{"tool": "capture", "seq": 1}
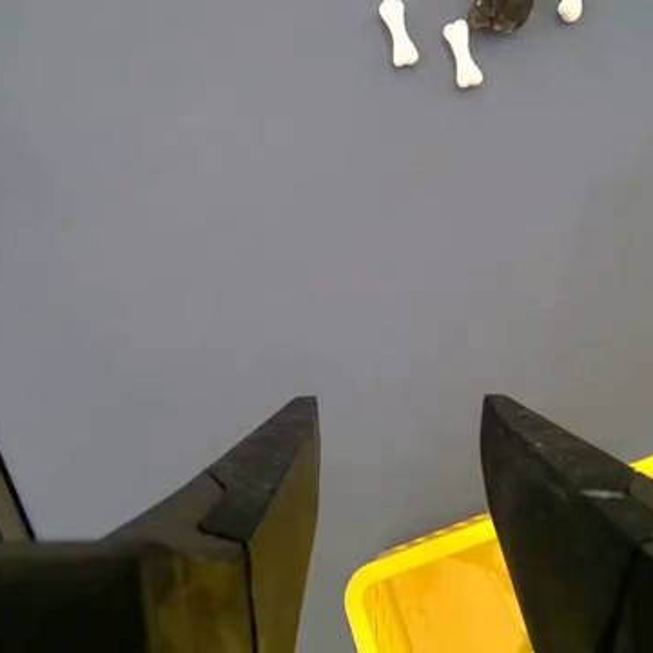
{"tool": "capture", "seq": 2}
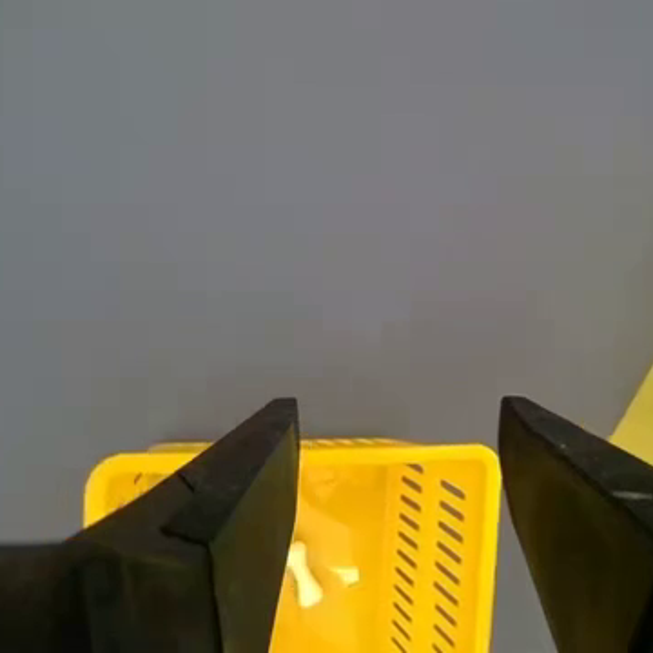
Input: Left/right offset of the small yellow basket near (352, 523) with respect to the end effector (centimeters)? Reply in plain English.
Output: Maybe 1.0 cm left.
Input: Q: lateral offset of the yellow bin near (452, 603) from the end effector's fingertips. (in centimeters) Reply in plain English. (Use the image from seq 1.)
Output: Approximately 2.4 cm right.
